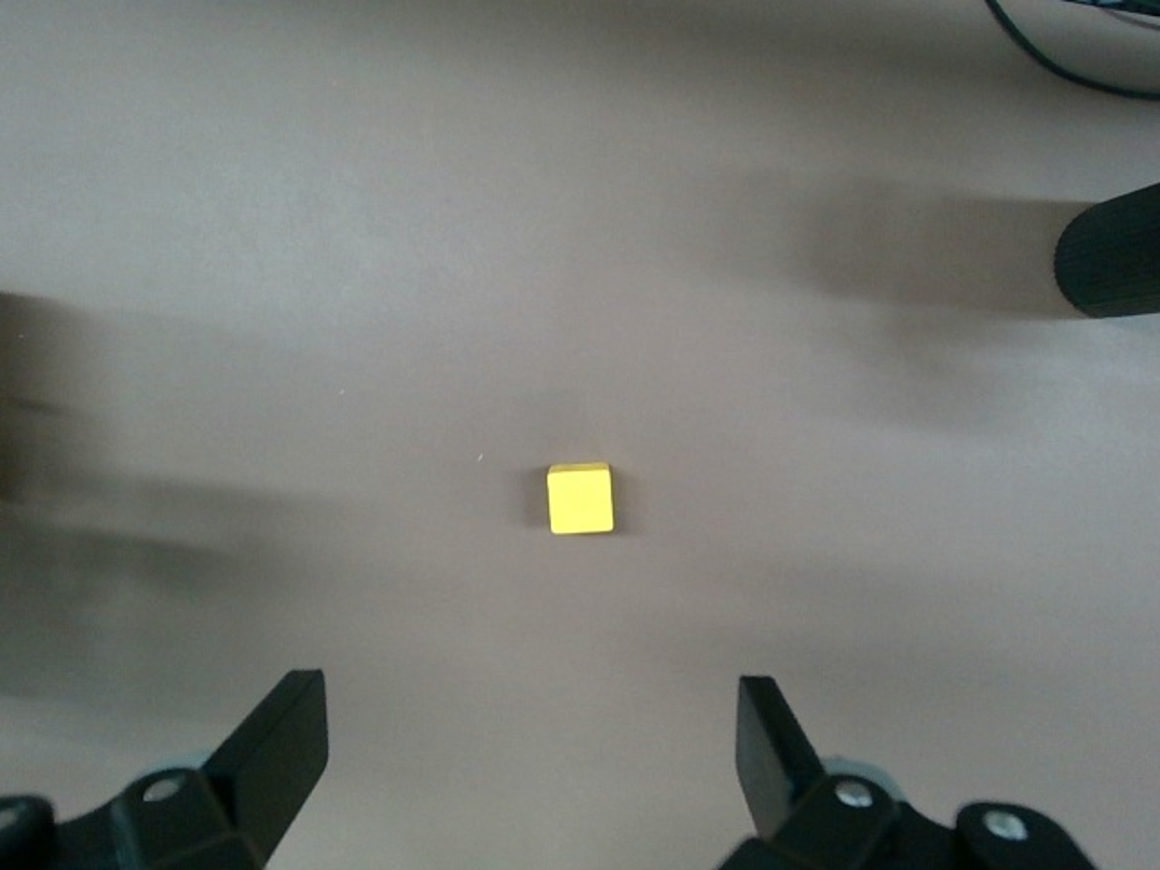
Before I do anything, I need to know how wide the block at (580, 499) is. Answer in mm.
52 mm.
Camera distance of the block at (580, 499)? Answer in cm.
55.8 cm.
